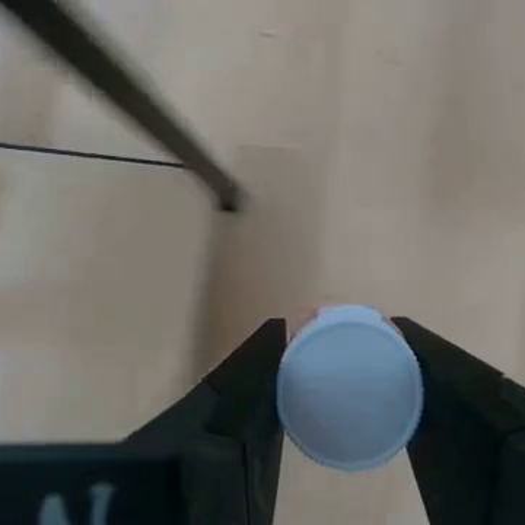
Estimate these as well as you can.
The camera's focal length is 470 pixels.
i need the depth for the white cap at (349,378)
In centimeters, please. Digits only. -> 7.9
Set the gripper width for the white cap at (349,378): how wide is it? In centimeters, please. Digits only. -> 2.6
